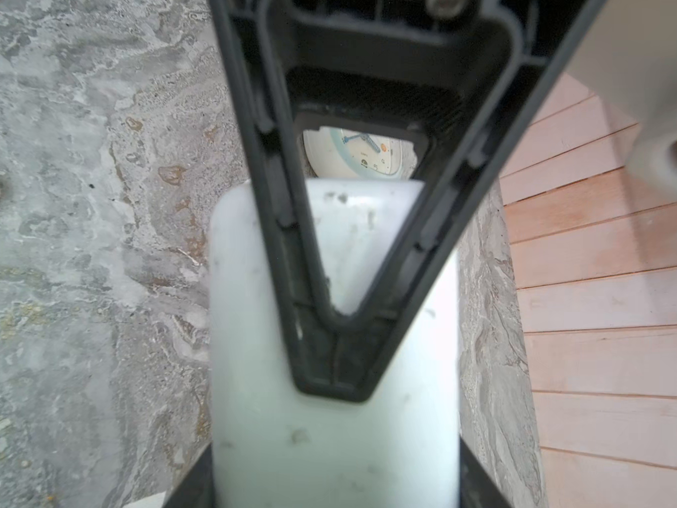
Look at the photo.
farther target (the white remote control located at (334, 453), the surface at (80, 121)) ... surface at (80, 121)
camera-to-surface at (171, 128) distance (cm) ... 21
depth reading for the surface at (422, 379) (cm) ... 7
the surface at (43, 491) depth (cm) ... 14
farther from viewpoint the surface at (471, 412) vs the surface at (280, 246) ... surface at (471, 412)
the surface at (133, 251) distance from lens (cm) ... 18
